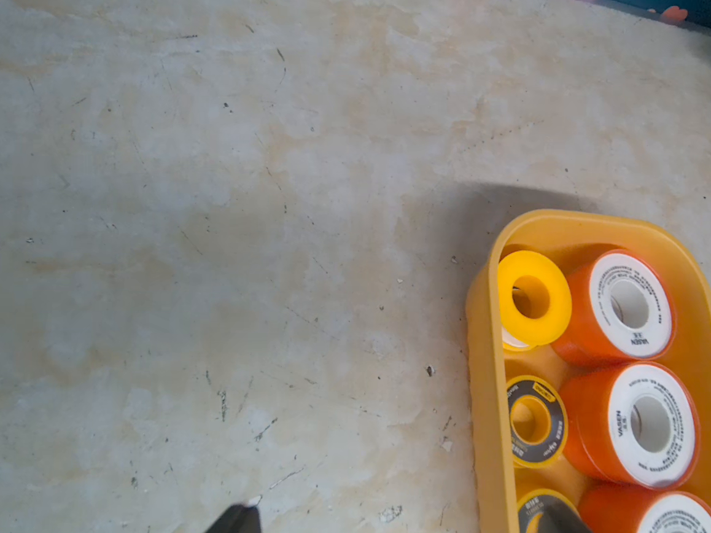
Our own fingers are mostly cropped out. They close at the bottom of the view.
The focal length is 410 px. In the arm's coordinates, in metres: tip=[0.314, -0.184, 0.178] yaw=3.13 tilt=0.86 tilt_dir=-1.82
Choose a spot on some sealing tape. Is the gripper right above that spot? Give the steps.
Sealing tape: pixel (623, 323)
Spot straight below the gripper: (334, 479)
Error right in the picture: about 0.173 m
Error up in the picture: about 0.087 m
Picture right, in the arm's axes = (cos(yaw), sin(yaw)) = (cos(3.13), sin(3.13)) = (-1.000, 0.012)
Picture up, in the arm's axes = (-sin(yaw), cos(yaw)) = (-0.012, -1.000)
Move = error right * picture right + error up * picture up = 0.173 * (-1.000, 0.012) + 0.087 * (-0.012, -1.000) = (-0.174, -0.085) m
Goal = tip + move = (0.314, -0.184) + (-0.174, -0.085) = (0.140, -0.269) m
Length of the move = sqrt((-0.174)^2 + (-0.085)^2) = 0.194 m
Lined up (within 0.02 m)? 0.194 >= 0.02, so no
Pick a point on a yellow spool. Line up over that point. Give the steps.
Yellow spool: pixel (533, 284)
Spot straight below the gripper: (334, 479)
Error right in the picture: about 0.118 m
Error up in the picture: about 0.110 m
Picture right, in the arm's axes = (cos(yaw), sin(yaw)) = (cos(3.13), sin(3.13)) = (-1.000, 0.012)
Picture up, in the arm's axes = (-sin(yaw), cos(yaw)) = (-0.012, -1.000)
Move = error right * picture right + error up * picture up = 0.118 * (-1.000, 0.012) + 0.110 * (-0.012, -1.000) = (-0.119, -0.109) m
Goal = tip + move = (0.314, -0.184) + (-0.119, -0.109) = (0.195, -0.293) m
Length of the move = sqrt((-0.119)^2 + (-0.109)^2) = 0.161 m
Lined up before the move (within 0.02 m)? 0.161 >= 0.02, so no
